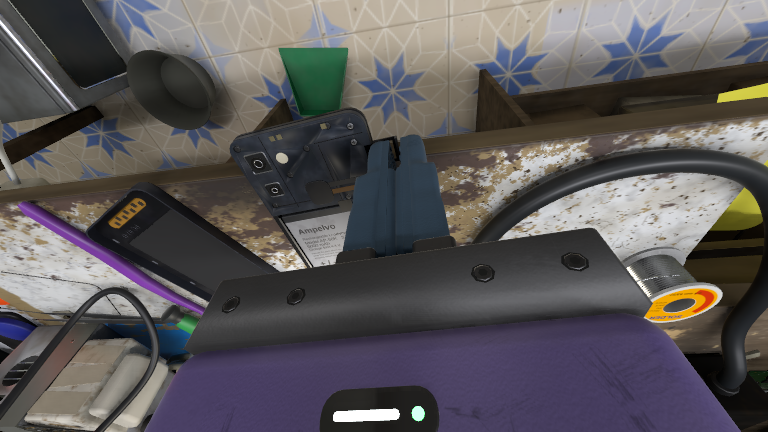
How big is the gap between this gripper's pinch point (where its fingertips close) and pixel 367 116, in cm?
84.5

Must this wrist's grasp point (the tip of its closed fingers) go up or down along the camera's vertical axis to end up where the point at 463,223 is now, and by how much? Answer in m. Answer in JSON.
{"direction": "down", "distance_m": 0.034}

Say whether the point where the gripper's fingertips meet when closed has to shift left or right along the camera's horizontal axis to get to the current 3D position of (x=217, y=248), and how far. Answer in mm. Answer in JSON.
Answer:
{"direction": "left", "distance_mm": 132}

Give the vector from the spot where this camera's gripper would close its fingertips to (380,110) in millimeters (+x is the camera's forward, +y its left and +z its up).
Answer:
(773, 20, 314)

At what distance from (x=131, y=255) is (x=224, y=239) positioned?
0.082 meters

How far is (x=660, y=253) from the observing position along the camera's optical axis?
0.200 meters

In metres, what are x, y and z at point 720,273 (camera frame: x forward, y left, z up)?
(0.298, -0.352, -0.060)

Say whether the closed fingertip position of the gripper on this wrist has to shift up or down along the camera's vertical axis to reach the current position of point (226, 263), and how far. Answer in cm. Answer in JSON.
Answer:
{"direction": "down", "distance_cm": 6.6}

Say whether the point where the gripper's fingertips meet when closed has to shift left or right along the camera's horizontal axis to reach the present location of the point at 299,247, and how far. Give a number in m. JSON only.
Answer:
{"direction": "left", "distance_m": 0.067}

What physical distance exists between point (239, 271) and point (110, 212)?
9.0 cm

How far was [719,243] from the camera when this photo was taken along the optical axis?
0.333m

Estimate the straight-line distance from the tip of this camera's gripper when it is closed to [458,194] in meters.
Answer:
0.046

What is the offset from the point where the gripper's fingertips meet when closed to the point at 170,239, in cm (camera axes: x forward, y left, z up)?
(5.5, 16.3, -4.6)

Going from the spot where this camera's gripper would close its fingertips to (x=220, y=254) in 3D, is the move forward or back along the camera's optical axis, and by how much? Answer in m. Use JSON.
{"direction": "forward", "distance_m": 0.064}

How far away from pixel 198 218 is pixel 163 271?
0.079m

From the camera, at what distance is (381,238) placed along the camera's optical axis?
0.297 ft

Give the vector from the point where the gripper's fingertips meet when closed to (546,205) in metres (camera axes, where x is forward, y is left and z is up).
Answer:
(0.026, -0.092, -0.022)

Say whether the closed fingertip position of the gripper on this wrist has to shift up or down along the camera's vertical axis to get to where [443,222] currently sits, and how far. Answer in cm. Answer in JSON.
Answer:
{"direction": "down", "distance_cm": 3.1}

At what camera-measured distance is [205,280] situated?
23.7 centimetres

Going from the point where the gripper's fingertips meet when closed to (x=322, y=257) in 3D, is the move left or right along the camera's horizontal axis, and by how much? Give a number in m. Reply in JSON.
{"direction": "left", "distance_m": 0.053}
